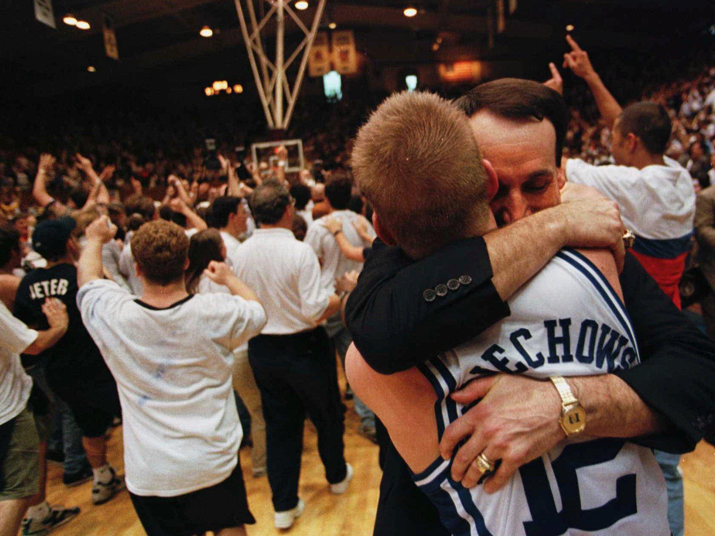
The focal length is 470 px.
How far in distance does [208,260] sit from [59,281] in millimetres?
1017

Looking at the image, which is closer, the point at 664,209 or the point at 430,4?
the point at 664,209

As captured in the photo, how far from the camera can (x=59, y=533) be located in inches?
124

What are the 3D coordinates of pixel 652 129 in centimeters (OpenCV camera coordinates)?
(151, -71, 233)

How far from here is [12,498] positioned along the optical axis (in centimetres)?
257

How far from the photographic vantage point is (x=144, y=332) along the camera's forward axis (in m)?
2.03

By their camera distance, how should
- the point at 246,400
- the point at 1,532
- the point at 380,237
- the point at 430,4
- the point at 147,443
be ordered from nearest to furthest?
the point at 380,237, the point at 147,443, the point at 1,532, the point at 246,400, the point at 430,4

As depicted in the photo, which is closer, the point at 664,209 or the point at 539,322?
the point at 539,322

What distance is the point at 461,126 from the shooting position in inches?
30.6

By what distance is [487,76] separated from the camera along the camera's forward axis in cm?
1807

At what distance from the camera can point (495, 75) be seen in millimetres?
17884

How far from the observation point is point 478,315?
0.73 m

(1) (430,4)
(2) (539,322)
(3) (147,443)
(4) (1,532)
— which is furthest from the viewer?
(1) (430,4)

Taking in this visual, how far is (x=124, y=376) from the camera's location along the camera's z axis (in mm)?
2124

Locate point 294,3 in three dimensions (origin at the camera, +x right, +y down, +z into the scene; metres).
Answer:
(-1.31, -5.52, 9.79)

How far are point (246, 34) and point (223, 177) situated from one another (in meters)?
2.41

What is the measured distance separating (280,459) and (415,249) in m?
2.57

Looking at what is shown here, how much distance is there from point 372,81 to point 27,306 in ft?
54.7

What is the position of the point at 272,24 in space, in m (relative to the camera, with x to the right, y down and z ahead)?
(-2.17, -6.25, 12.05)

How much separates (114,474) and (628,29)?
21061 mm

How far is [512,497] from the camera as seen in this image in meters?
0.80

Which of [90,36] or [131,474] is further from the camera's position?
[90,36]

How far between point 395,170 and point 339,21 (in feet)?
46.2
